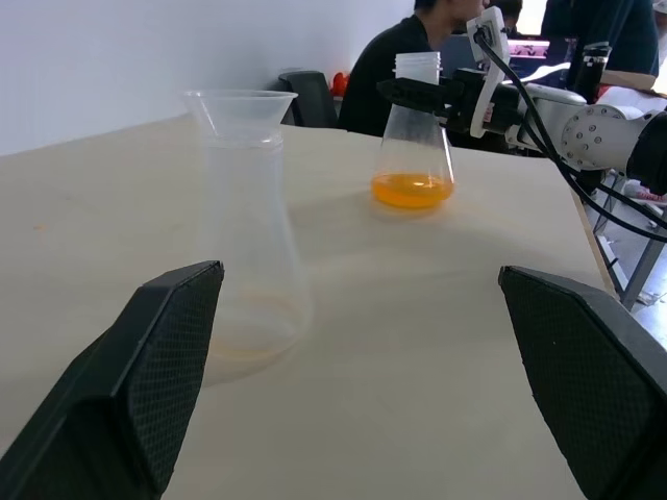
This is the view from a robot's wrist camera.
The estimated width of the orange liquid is 3.6 centimeters.
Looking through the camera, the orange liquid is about 41.5 centimeters away.
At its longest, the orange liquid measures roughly 8.3 centimeters.
